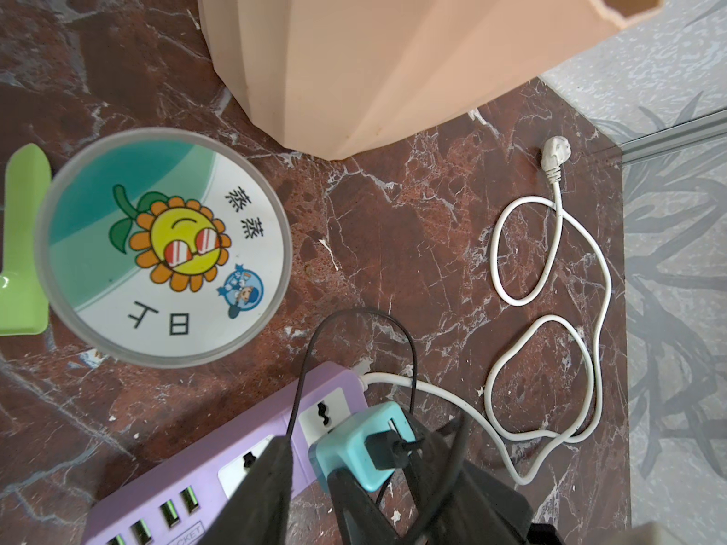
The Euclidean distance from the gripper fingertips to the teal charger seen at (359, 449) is 5.6 centimeters.
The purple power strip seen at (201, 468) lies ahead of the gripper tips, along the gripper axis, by 4.0 centimeters.
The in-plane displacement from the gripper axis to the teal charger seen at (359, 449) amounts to 0.2 centimeters to the right and 4.6 centimeters down.
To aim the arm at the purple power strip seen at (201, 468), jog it 8.1 centimeters to the left and 7.1 centimeters down.
